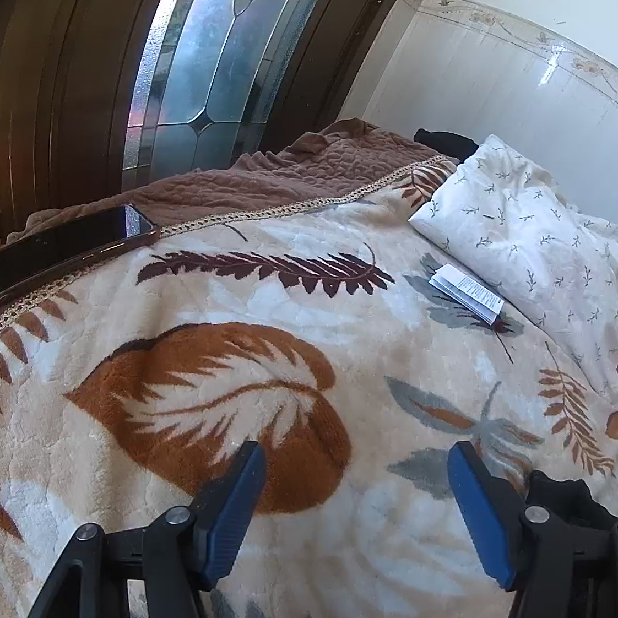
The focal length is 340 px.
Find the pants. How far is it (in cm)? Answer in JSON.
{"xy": [560, 491], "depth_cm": 20.3}
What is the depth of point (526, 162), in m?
0.449
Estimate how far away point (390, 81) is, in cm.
73.6
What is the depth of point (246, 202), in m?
0.305
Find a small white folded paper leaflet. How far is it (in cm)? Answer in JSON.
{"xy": [467, 292], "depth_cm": 34.3}
